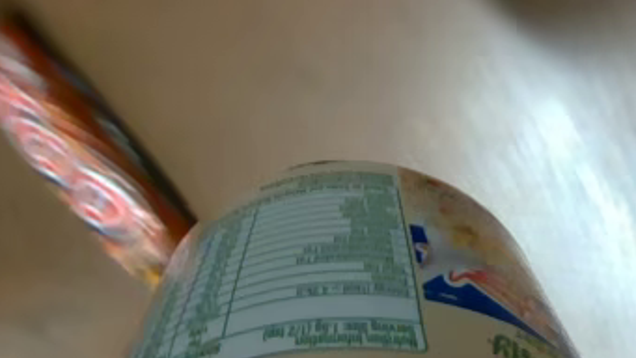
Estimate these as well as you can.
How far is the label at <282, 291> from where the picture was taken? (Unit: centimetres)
7.2 cm

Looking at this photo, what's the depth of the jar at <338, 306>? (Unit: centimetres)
6.9 cm

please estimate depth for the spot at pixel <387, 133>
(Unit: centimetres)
19.6 cm

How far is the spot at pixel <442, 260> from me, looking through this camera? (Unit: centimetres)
7.8 cm

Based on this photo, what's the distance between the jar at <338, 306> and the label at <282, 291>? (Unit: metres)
0.008 m

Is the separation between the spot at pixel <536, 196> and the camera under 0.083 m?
no

